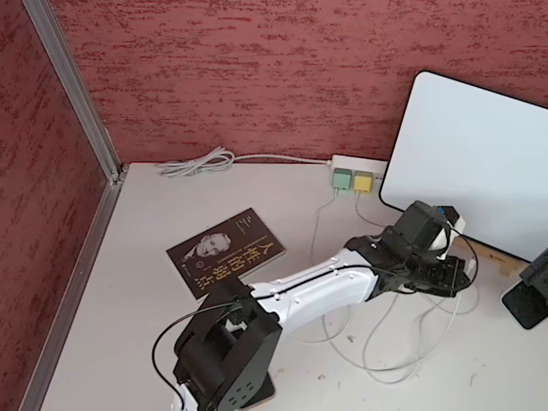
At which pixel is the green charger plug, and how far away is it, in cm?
(341, 177), 118.2 cm
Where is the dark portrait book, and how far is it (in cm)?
(244, 233), 108.9 cm
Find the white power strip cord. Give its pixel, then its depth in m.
(215, 160), 1.217 m
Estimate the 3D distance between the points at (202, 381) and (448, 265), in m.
0.422
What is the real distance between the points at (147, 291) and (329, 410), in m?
0.435
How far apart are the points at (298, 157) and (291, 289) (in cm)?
71.1
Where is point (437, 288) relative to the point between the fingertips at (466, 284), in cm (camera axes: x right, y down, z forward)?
-6.7, -0.6, -8.0
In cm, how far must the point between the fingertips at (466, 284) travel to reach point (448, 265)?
10.5
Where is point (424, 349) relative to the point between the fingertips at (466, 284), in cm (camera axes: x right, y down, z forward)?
-6.2, 12.9, 5.6
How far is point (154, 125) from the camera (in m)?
1.180
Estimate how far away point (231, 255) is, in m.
1.052
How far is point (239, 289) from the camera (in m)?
0.547
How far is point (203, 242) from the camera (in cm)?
107.3
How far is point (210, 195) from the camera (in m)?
1.192
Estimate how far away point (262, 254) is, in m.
1.054
